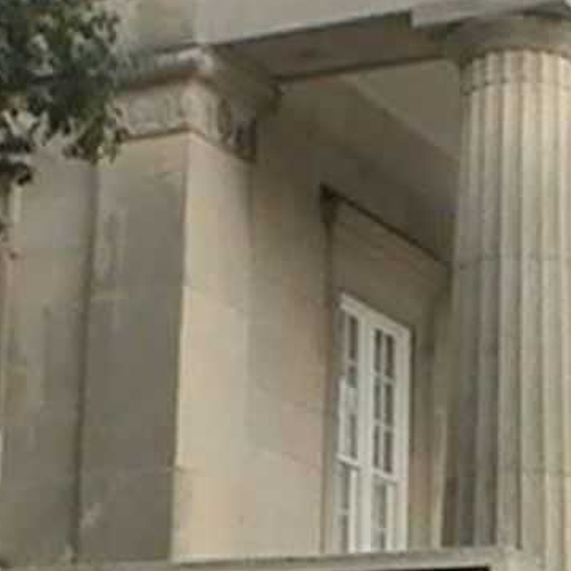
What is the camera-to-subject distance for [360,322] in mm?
24020

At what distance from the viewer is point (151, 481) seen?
1963 centimetres

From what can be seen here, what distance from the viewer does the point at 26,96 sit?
16.8 metres

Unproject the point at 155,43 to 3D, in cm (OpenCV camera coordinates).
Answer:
(-110, -204, 2055)

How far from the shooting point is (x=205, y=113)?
67.4 ft

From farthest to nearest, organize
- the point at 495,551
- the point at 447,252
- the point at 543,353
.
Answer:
the point at 447,252, the point at 543,353, the point at 495,551

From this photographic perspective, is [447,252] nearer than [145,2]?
No

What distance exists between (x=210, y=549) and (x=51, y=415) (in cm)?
193

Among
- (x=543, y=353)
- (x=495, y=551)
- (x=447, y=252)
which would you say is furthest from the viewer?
(x=447, y=252)

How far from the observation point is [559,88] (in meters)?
19.0

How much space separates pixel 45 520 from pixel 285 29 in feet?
15.1

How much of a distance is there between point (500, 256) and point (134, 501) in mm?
3674

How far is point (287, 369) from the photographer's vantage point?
22.0 meters

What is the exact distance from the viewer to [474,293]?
18.6m

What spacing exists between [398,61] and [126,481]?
13.9ft

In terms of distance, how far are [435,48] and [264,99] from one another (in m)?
2.10

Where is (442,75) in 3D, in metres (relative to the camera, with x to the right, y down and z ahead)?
(1.49, -1.98, 22.87)

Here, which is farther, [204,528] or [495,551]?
[204,528]

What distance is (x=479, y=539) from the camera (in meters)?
18.1

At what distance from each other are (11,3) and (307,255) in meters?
6.66

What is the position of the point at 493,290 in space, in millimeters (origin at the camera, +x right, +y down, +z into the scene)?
(1594, 37, 18459)

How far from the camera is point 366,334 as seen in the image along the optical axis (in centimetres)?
2419

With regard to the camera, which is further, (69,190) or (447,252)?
(447,252)
